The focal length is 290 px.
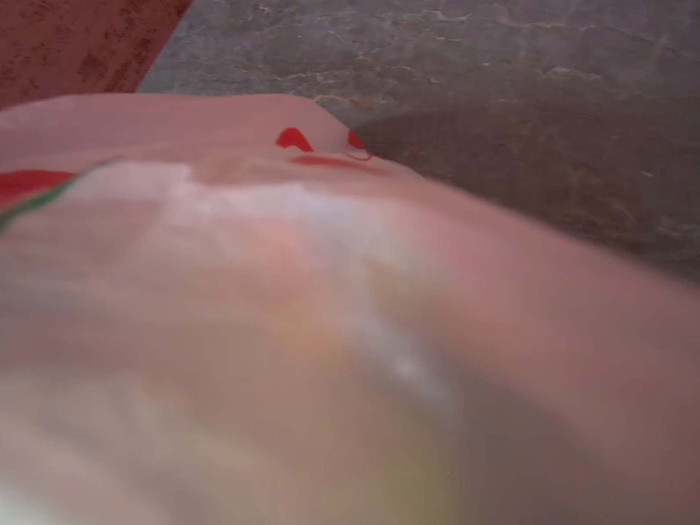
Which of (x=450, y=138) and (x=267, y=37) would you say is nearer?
(x=450, y=138)

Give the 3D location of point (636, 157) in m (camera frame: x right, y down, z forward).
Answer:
(0.199, -0.070, 0.229)

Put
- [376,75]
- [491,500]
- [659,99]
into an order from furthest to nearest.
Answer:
1. [376,75]
2. [659,99]
3. [491,500]

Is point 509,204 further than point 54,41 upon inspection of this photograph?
No

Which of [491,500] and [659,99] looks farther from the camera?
[659,99]

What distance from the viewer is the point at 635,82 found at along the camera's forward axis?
0.238 m

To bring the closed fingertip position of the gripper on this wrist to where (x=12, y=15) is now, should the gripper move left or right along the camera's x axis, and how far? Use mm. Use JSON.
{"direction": "left", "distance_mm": 426}

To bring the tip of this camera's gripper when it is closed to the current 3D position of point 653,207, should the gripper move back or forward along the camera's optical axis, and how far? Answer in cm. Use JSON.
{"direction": "forward", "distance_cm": 12.6}

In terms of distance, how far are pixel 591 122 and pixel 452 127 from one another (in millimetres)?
96

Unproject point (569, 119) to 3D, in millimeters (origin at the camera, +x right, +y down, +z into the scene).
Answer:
(168, -104, 245)

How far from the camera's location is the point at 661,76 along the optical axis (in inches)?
9.22

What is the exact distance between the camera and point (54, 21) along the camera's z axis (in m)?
0.359

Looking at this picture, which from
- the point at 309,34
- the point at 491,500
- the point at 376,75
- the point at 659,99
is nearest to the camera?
the point at 491,500

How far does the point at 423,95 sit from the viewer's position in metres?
0.284

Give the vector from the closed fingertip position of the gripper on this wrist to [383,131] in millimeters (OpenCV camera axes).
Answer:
(42, -167, 194)

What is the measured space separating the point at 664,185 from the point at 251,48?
42.4cm

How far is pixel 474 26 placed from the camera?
28.2cm

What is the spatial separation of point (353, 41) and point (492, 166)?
7.93 inches

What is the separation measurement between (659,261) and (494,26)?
21.9 centimetres

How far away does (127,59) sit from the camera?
1.463 ft

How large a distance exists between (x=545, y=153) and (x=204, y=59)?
42.9 cm

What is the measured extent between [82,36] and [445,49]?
51.4 cm

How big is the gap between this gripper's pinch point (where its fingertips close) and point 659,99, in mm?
309

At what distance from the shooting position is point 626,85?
239 mm

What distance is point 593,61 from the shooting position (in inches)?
9.79

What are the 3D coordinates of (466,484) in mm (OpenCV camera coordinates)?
(31, 57, 86)

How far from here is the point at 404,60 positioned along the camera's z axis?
0.297 meters
